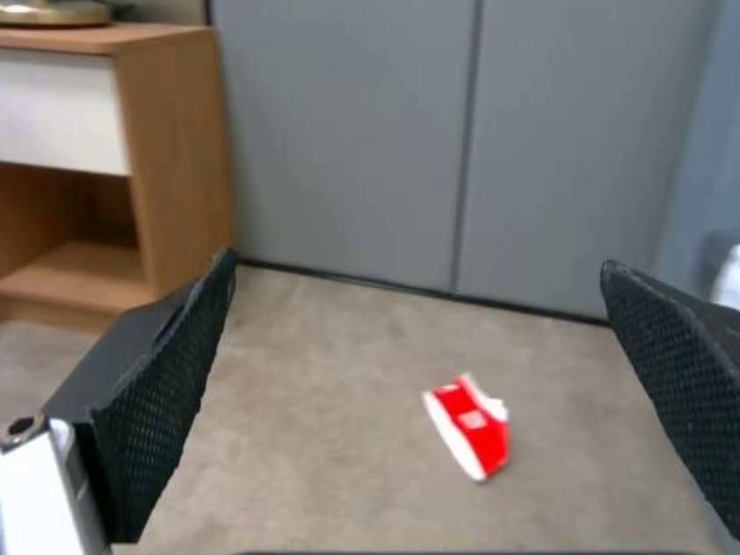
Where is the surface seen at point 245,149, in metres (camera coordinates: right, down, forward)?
(-0.293, -0.226, 1.028)

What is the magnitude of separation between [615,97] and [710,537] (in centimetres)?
57.4

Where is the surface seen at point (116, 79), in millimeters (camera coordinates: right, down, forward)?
(-395, -232, 682)

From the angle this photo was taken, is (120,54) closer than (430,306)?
Yes

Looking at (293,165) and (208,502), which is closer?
(208,502)

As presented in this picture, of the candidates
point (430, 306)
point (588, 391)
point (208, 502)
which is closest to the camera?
point (208, 502)

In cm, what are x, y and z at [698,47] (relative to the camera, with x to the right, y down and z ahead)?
(58.4, -30.7, 73.2)

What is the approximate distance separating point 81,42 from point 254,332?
0.476 m

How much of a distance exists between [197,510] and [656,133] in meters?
0.931

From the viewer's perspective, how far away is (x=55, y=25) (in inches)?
30.38

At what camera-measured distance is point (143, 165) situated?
74.9cm

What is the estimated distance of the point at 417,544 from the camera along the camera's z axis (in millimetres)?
569

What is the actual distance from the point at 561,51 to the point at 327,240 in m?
0.588

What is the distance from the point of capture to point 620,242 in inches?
34.37

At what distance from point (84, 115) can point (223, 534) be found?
0.544 metres

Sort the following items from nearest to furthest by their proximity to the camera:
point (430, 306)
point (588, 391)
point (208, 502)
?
1. point (208, 502)
2. point (588, 391)
3. point (430, 306)

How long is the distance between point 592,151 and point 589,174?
35 mm

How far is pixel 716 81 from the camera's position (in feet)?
2.196

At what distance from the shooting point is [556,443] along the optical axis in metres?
0.690

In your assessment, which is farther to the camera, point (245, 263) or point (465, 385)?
point (245, 263)

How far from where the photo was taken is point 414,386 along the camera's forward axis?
792 mm

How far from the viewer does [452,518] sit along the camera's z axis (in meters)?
0.590

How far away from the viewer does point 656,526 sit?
578 millimetres
